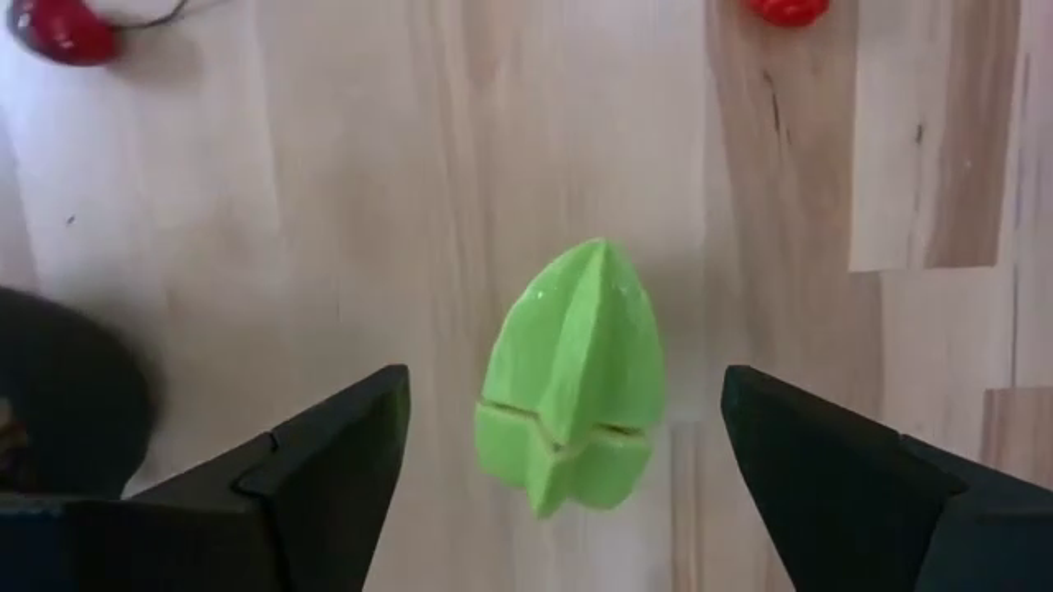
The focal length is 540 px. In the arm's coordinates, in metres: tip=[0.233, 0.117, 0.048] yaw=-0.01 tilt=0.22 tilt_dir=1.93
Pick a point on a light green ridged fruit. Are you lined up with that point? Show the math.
Light green ridged fruit: at (568, 410)
Where the gripper would land: (578, 360)
Error right in the picture ~ -0.003 m
Error up in the picture ~ -0.013 m
Picture right, in the arm's axes = (cos(yaw), sin(yaw)) = (cos(-0.01), sin(-0.01)) = (1.000, -0.010)
Picture up, in the arm's axes = (-sin(yaw), cos(yaw)) = (0.010, 1.000)
Move = error right * picture right + error up * picture up = -0.003 * (1.000, -0.010) + (-0.013) * (0.010, 1.000) = (-0.003, -0.013) m
New position = tip + move = (0.233, 0.117) + (-0.003, -0.013) = (0.230, 0.104) m
Length of the move = sqrt((-0.003)**2 + (-0.013)**2) = 0.013 m
Lined up (within 0.02 m)? 0.013 < 0.02, so yes
